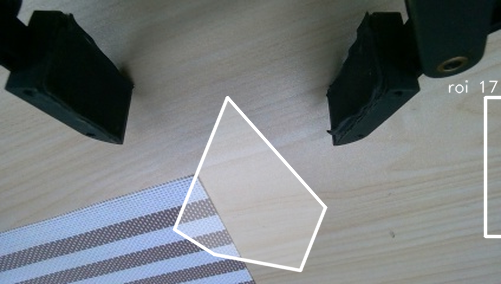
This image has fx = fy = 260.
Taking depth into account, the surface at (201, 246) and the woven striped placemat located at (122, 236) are 4.4 cm apart.
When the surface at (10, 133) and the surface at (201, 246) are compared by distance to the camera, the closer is the surface at (10, 133).
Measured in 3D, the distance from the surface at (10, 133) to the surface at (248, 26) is 11.4 cm.
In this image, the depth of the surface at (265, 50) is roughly 9.6 cm.
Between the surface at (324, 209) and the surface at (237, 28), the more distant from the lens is the surface at (324, 209).
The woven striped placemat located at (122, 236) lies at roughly 14.0 cm from the camera.
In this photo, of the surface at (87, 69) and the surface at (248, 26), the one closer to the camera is the surface at (87, 69).
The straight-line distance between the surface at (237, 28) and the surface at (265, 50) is 1.2 cm.
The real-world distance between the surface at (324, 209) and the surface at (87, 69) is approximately 11.6 cm.
